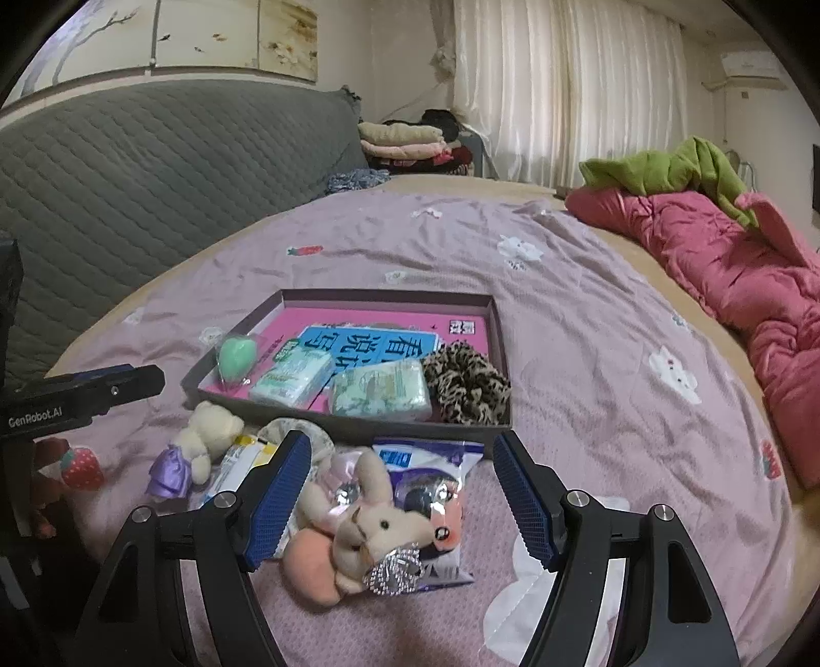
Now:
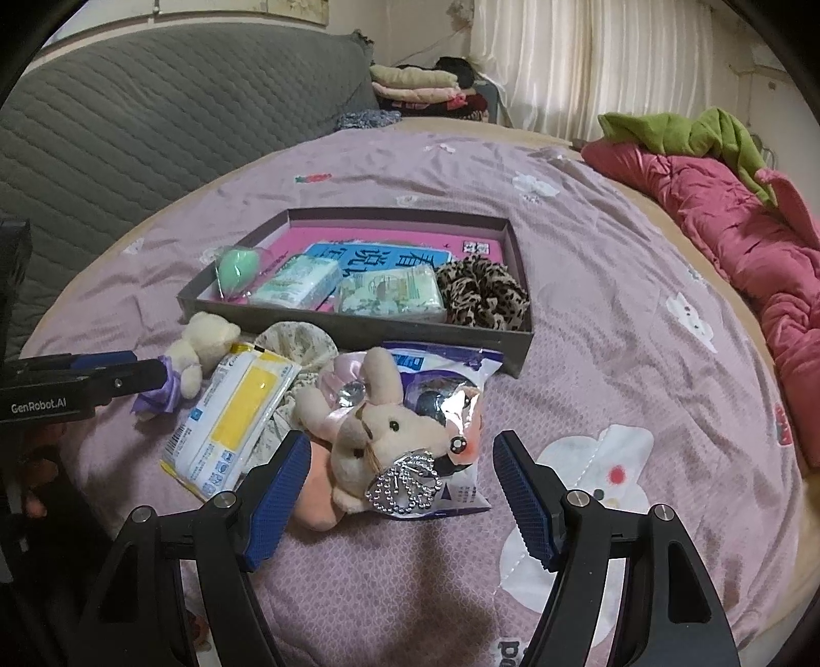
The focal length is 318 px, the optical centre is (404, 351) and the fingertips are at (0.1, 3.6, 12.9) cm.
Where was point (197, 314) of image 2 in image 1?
[201, 403]
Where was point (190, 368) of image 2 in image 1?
[199, 457]
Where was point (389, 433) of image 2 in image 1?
[380, 532]
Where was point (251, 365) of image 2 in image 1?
[257, 457]
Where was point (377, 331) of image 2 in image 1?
[369, 428]
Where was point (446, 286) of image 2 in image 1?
[433, 380]
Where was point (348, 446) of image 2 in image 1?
[346, 543]
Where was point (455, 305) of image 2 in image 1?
[442, 399]
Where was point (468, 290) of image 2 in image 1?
[454, 384]
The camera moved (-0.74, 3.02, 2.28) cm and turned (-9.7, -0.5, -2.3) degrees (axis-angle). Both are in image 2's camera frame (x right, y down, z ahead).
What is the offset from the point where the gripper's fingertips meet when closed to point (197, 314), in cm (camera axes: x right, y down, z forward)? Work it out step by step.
In image 1: (201, 403)
Lens distortion: too large to triangulate
Depth ≈ 22.7 cm
Right of the camera ≈ -17.7 cm
Down from the camera ≈ -3.2 cm
Offset = (right, down, depth) − fingertips = (-17.7, -3.2, 22.7) − (0.1, 3.6, 12.9) = (-17.8, -6.8, 9.8) cm
Would the fingertips close on that exact spot? no
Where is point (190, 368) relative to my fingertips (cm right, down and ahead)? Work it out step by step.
In image 1: (199, 457)
Lens distortion: too large to triangulate
Depth ≈ 19.4 cm
Right of the camera ≈ -15.7 cm
Down from the camera ≈ 1.2 cm
Offset = (right, down, depth) − fingertips = (-15.7, 1.2, 19.4) − (0.1, 3.6, 12.9) = (-15.8, -2.4, 6.5) cm
Would the fingertips close on that exact spot? no
